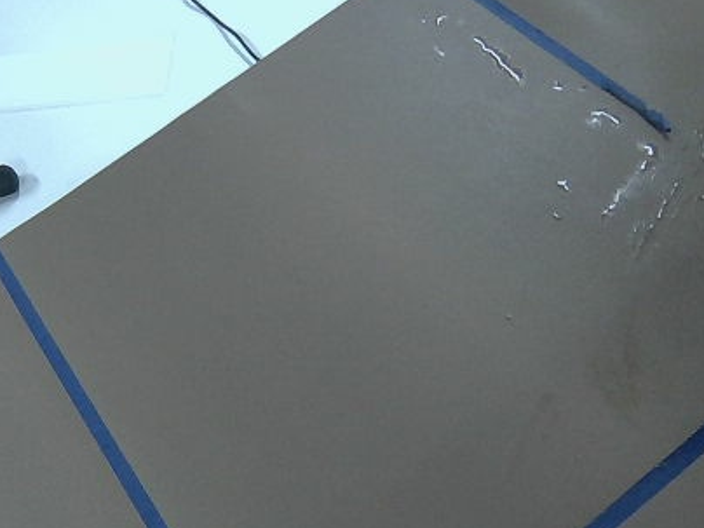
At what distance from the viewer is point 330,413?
476mm

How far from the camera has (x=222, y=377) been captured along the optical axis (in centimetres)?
49.8

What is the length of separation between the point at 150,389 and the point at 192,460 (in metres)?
0.057

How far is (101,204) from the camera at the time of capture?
57.8 cm

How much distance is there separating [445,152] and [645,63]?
151 millimetres

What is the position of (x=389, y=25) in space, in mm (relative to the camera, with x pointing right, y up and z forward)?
(28, 181, 627)

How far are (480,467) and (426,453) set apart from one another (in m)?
0.030

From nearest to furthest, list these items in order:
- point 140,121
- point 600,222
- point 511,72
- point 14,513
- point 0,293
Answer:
point 14,513 < point 600,222 < point 0,293 < point 511,72 < point 140,121

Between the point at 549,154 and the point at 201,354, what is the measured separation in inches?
10.37

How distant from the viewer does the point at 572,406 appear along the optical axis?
18.09 inches

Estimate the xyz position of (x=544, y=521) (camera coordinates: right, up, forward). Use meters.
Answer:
(0.101, -0.136, 0.430)

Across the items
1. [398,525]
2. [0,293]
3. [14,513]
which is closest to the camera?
[398,525]

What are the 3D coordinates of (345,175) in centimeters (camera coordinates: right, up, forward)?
(-0.5, 6.1, 56.2)

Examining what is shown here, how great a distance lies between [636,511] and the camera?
0.427 metres

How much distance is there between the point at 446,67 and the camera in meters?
0.598

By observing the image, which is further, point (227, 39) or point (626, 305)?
point (227, 39)

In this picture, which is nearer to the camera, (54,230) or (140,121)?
(54,230)

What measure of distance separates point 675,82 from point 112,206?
39.6 cm

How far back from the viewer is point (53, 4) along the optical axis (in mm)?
858

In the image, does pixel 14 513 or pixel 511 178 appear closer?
pixel 14 513

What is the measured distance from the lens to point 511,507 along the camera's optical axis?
0.436 m

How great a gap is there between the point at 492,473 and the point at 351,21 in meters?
0.364

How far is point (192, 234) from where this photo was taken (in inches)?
21.82
